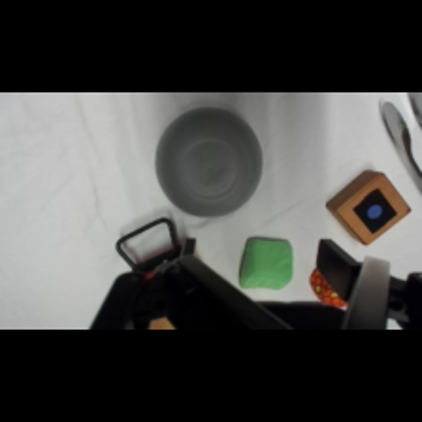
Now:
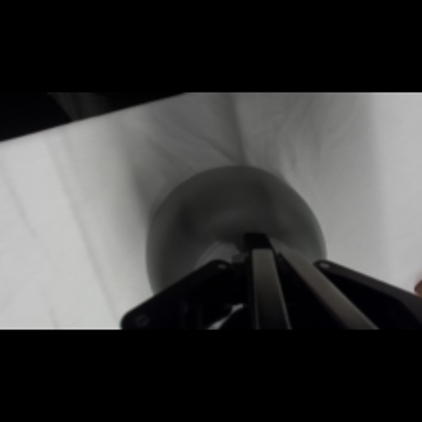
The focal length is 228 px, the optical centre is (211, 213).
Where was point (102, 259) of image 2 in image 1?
[129, 158]
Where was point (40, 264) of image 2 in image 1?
[92, 156]
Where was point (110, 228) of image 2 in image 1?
[135, 139]
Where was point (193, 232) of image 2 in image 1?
[184, 137]
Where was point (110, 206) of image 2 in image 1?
[137, 124]
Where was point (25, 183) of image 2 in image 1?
[88, 103]
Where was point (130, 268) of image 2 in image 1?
[145, 166]
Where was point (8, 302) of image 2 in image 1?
[70, 178]
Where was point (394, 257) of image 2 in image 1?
[312, 181]
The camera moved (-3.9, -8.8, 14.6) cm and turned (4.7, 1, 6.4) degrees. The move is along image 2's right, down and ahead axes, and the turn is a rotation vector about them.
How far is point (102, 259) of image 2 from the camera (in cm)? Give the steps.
Match in image 1: (129, 158)
Lens distortion: small
Corrected for the turn = (129, 158) rotated by (-4.7, -1, -6.4) degrees = (121, 187)
Disparity in y = 187 - 259 = -72 px
Pixels from centre = 187 - 213 = -26 px
Depth = (focal length * move down - pixels from centre * move ahead) / disparity = (228 * (-8.8) - (-26) * 14.6) / (-72) = (-2006.4 - (-379.6)) / (-72) = -1626.8 / (-72) = 22.6 cm
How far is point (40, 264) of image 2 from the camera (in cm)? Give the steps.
Match in image 1: (92, 156)
Lens distortion: small
Corrected for the turn = (92, 156) rotated by (-4.7, -1, -6.4) degrees = (84, 189)
Disparity in y = 189 - 264 = -75 px
Pixels from centre = 189 - 213 = -24 px
Depth = (focal length * move down - pixels from centre * move ahead) / disparity = (228 * (-8.8) - (-24) * 14.6) / (-75) = (-2006.4 - (-350.4)) / (-75) = -1656 / (-75) = 22.1 cm
